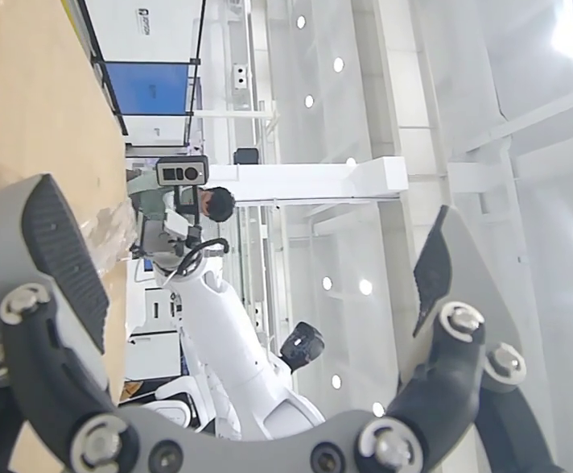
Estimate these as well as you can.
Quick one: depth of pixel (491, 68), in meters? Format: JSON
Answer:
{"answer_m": 3.783}
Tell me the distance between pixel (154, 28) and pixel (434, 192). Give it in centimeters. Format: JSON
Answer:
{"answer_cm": 351.2}
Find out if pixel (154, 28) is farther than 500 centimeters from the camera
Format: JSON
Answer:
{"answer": false}
